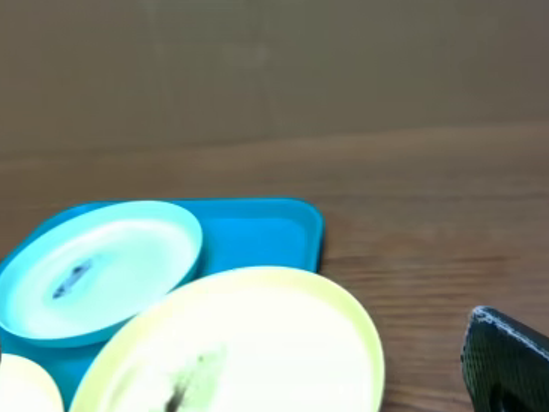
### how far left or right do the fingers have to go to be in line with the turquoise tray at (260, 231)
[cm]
That's 2.7 centimeters right.

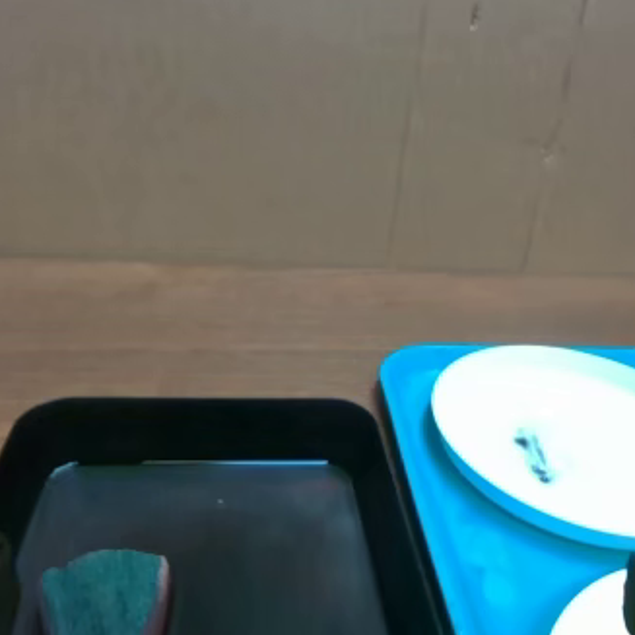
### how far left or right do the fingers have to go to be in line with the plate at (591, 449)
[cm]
That's 16.9 centimeters right.

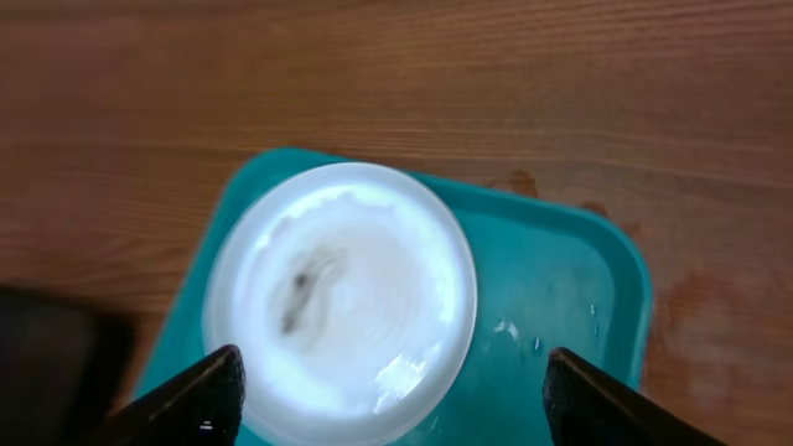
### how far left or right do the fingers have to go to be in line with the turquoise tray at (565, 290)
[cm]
That's 10.3 centimeters right.

